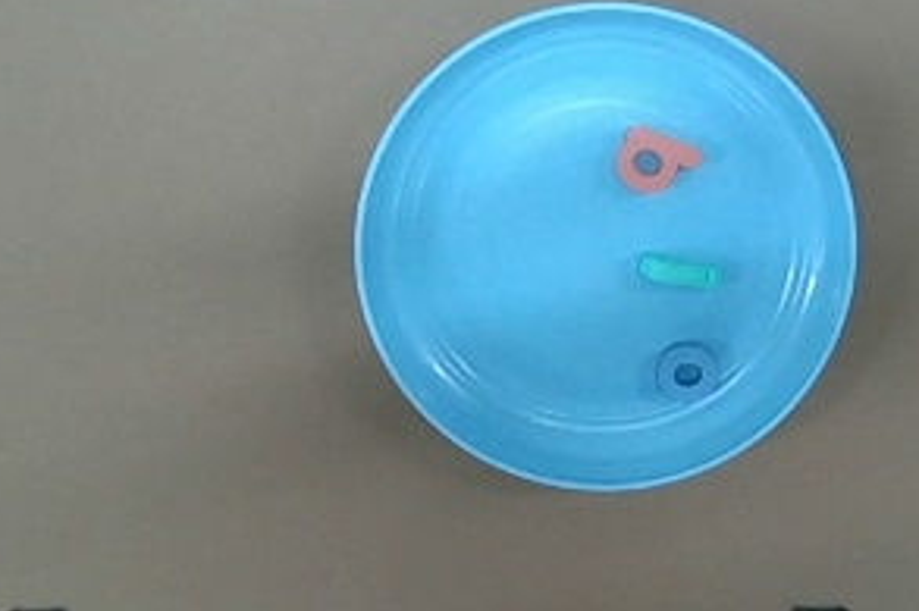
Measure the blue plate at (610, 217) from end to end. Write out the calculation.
Actual size: about 19.7 cm
Edge pixels: (355, 247), (854, 247)
Size in the image = 854 - 355 = 499 px
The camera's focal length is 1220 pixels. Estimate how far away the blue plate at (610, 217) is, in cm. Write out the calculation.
Depth = focal length * actual size / size in the image = 1220 * 19.7 / 499 = 48.2 cm
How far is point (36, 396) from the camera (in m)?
0.52
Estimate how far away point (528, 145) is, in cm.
49.3
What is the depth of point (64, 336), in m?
0.52
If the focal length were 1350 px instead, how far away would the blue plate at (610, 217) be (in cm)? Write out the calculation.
Depth = focal length * actual size / size in the image = 1350 * 19.7 / 499 = 53.3 cm
